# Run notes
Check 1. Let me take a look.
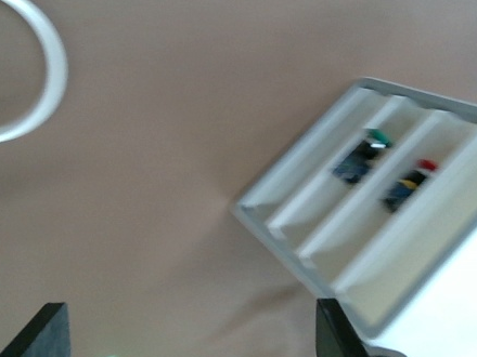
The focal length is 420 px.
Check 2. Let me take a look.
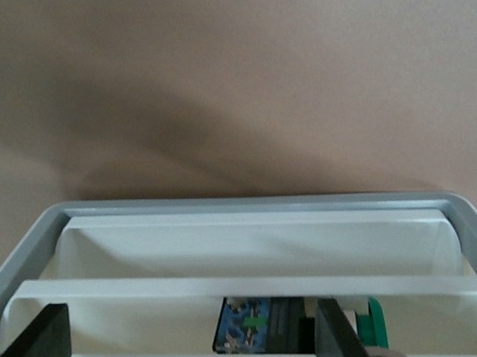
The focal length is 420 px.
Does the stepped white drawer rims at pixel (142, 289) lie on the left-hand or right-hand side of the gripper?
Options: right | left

left

